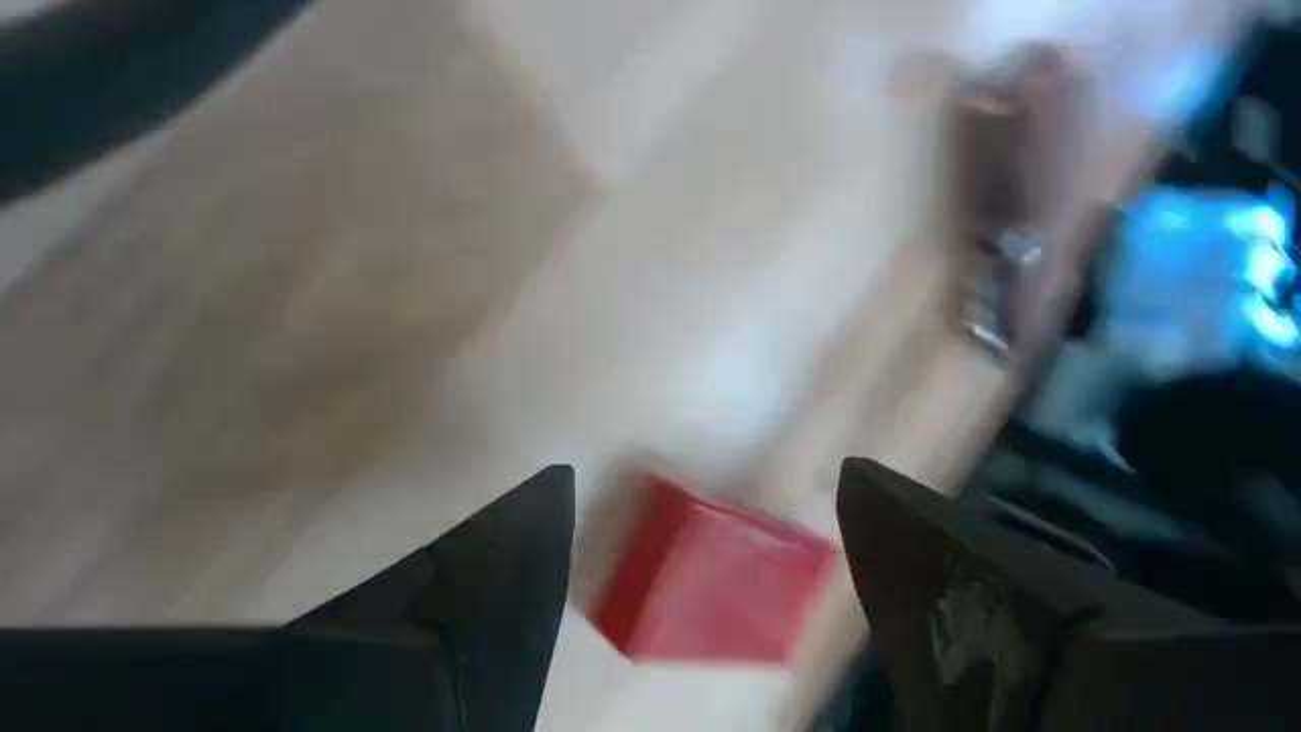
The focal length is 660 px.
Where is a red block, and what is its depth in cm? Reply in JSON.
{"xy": [712, 590], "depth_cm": 13.9}
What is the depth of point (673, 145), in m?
0.118
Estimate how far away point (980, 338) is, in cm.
21.4
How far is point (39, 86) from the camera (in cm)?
6.6
